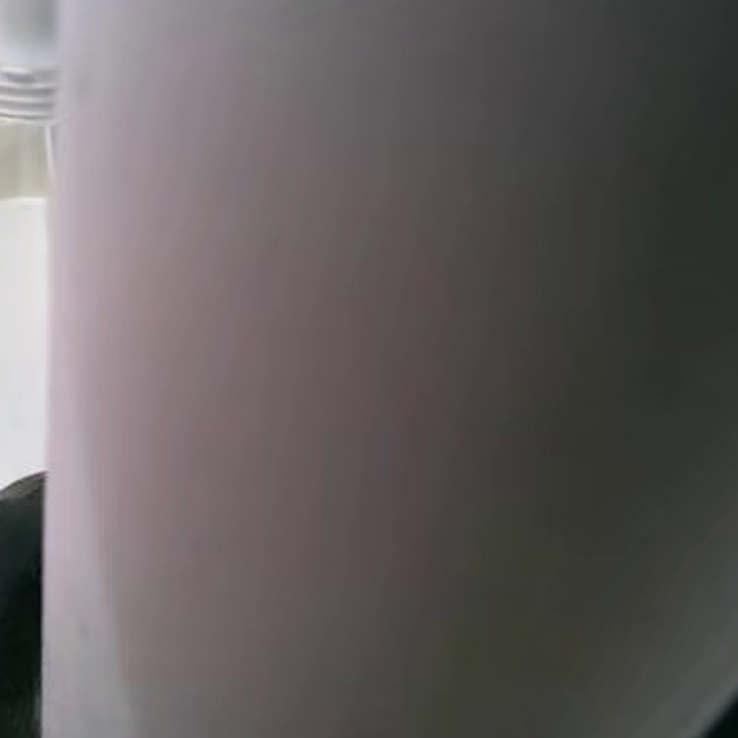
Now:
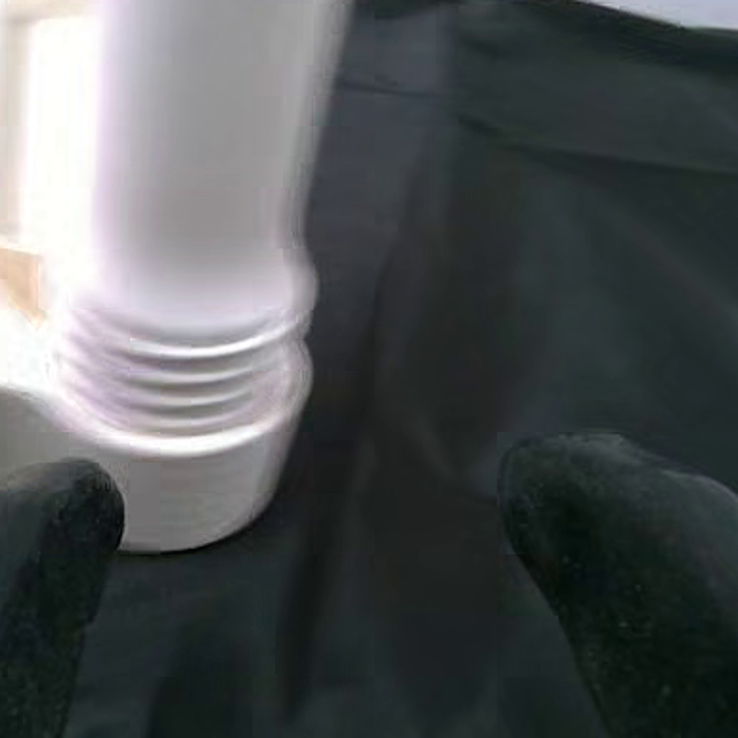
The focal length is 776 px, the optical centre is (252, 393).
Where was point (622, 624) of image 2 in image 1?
on the gripper
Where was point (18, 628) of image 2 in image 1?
on the gripper
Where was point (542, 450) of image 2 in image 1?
on the gripper
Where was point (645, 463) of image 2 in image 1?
on the gripper
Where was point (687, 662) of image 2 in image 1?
on the gripper
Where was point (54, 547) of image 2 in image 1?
on the gripper
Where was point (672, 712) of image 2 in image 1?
on the gripper
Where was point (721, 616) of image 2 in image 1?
on the gripper
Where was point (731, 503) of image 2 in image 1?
on the gripper
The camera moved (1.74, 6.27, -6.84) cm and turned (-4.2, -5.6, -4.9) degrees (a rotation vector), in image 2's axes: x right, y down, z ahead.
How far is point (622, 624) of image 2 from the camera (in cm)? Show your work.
In image 1: it moves with the camera, so can't triangulate
Depth ≈ 7.6 cm
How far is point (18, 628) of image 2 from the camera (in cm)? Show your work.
In image 1: it moves with the camera, so can't triangulate
Depth ≈ 6.7 cm
